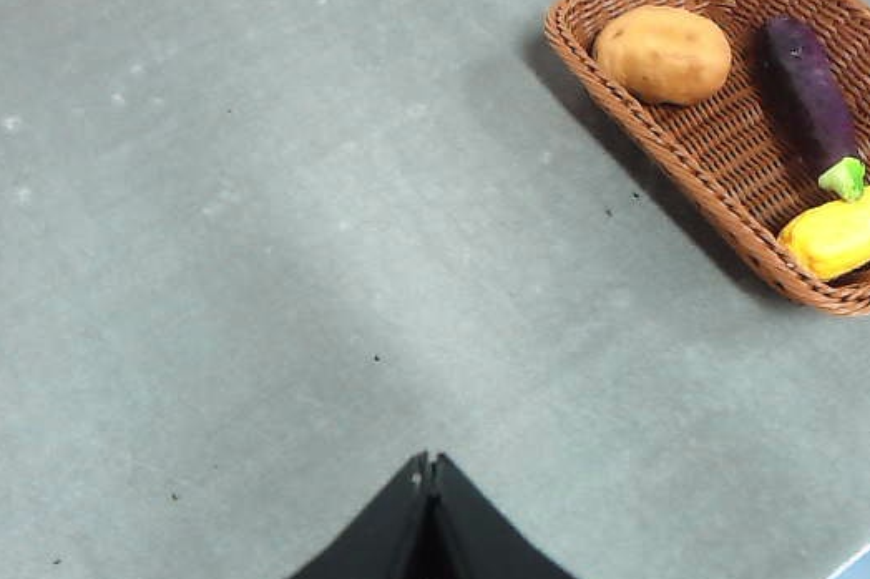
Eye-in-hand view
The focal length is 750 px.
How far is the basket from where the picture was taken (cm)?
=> 47.1
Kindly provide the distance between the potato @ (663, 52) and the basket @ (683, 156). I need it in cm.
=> 8.7
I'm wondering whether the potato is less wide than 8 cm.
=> Yes.
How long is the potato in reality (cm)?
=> 9.3
